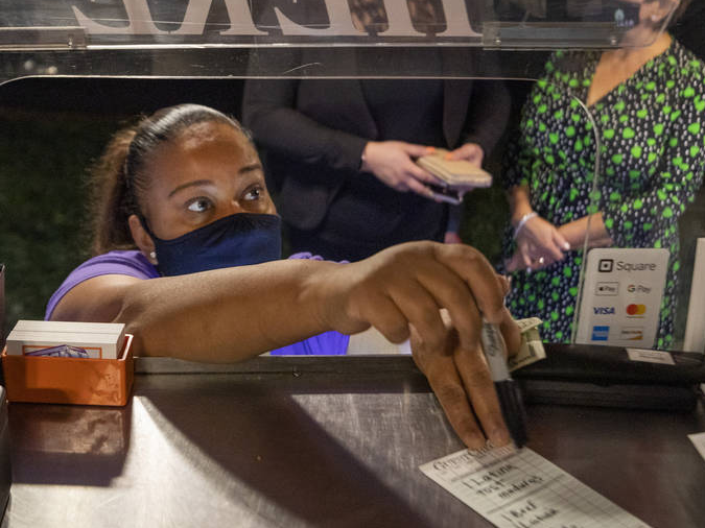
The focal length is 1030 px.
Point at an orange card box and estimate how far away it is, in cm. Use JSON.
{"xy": [70, 378], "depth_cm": 86.1}
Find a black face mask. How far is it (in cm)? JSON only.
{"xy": [220, 244], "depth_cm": 102.5}
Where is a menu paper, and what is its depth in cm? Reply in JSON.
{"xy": [550, 512], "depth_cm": 73.0}
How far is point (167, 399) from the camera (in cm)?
88.1
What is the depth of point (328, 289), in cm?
87.2
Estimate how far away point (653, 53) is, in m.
0.954
